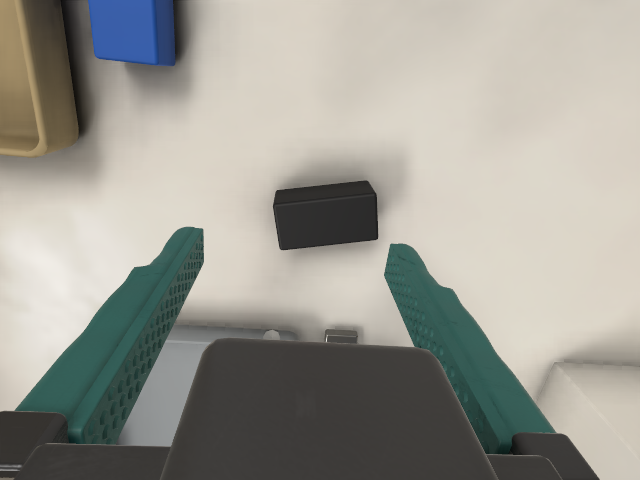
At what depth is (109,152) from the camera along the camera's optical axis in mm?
227

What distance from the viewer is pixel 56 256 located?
252 mm

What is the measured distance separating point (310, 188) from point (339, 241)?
0.039m

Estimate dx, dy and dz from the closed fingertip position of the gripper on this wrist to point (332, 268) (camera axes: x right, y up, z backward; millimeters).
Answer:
(19, -14, -98)

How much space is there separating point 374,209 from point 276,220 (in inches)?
2.24

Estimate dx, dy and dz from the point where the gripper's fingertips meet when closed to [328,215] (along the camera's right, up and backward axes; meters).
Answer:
(0.015, 0.020, -0.050)

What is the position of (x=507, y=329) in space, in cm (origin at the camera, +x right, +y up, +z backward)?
(14.7, -7.0, -29.7)

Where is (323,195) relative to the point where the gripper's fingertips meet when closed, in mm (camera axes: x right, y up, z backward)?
(12, 32, -51)

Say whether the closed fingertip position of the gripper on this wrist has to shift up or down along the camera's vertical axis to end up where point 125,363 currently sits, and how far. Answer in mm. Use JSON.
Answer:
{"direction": "down", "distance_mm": 23}

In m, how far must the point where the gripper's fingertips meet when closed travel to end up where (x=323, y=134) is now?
0.093

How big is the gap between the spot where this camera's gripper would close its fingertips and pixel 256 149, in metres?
0.092

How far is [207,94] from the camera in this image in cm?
21.7

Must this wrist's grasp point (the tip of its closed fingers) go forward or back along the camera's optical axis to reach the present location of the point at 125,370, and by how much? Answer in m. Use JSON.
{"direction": "back", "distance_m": 0.081}

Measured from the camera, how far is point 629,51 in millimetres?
219

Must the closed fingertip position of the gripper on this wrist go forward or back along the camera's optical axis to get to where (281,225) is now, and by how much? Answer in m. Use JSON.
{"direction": "forward", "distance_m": 0.051}

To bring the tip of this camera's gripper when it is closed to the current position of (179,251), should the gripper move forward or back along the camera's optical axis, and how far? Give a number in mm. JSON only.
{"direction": "back", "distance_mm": 30}

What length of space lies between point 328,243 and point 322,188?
35 millimetres

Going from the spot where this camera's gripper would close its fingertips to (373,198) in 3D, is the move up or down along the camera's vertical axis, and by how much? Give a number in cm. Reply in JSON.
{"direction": "up", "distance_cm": 2.9}

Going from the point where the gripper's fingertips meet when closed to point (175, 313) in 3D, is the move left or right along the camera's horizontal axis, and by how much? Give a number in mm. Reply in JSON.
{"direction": "left", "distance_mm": 38}

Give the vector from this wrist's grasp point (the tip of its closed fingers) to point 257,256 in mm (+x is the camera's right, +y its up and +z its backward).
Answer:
(-33, -6, -92)
